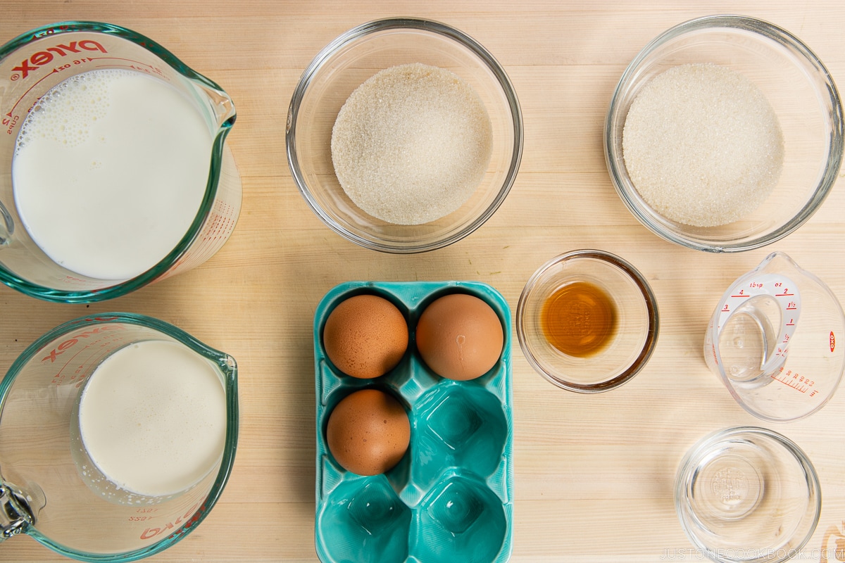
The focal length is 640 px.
(1) Which is closest to the camera between the brown egg at (x=368, y=432) and the small glass bowl at (x=358, y=69)? Answer in a sentence.
Solution: That would be the brown egg.
(2) Quick one: depth of the glass bowl of sugar at (x=404, y=135)? Answer in a sentence.
Solution: The glass bowl of sugar at (x=404, y=135) sits about 33.8 centimetres away.
(3) Roughly how far is the brown egg at (x=368, y=432) from the glass bowl of sugar at (x=404, y=135) in the actual scene? Tell me briefly.
Solution: Approximately 15.4 centimetres.
(4) How far does the camera sit from the spot at pixel (x=564, y=276)? Tell me briefly.
Solution: About 37.1 centimetres.
(5) Is the spot at pixel (x=598, y=464) less than 22 centimetres away from where the picture was taken? Answer yes or no.
Solution: No
(6) For the log: distance between the spot at pixel (x=564, y=276) and the small glass bowl at (x=358, y=69)? Tell me briefly.
Solution: Looks like 16.7 centimetres.
